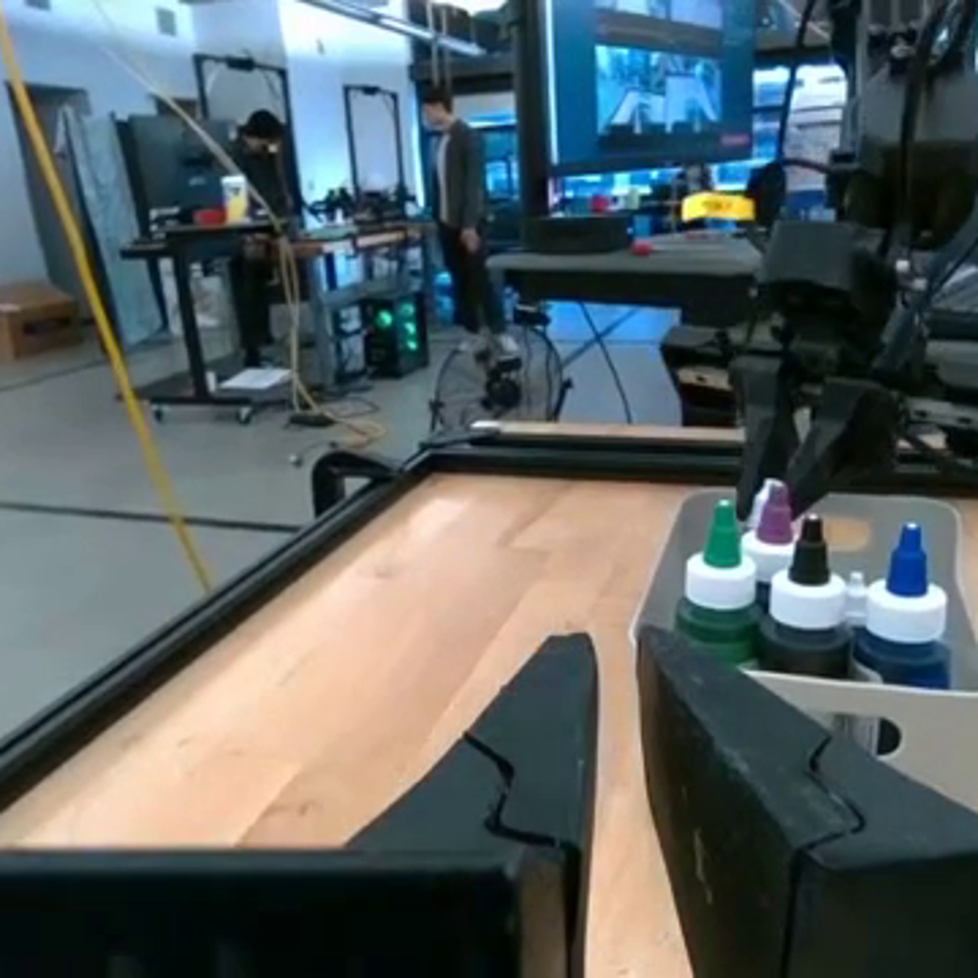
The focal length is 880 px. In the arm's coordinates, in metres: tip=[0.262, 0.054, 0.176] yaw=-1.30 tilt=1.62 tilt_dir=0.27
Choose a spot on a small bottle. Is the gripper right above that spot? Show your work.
Small bottle: pixel (715, 609)
Spot straight below the gripper: below the picture
Gap right in the picture ≈ 0.059 m
Gap up in the picture ≈ 0.219 m
Picture right, in the arm's axes = (cos(yaw), sin(yaw)) = (cos(-1.30), sin(-1.30)) = (0.267, -0.964)
Picture up, in the arm's axes = (-sin(yaw), cos(yaw)) = (0.964, 0.267)
Move = gap right × picture right + gap up × picture up = 0.059 × (0.267, -0.964) + 0.219 × (0.964, 0.267) = (0.227, 0.002) m
Target = tip + move = (0.262, 0.054) + (0.227, 0.002) = (0.489, 0.056) m
Distance to move = √(0.227² + 0.002²) = 0.227 m
Lined up (within 0.02 m)? 0.227 ≥ 0.02, so no
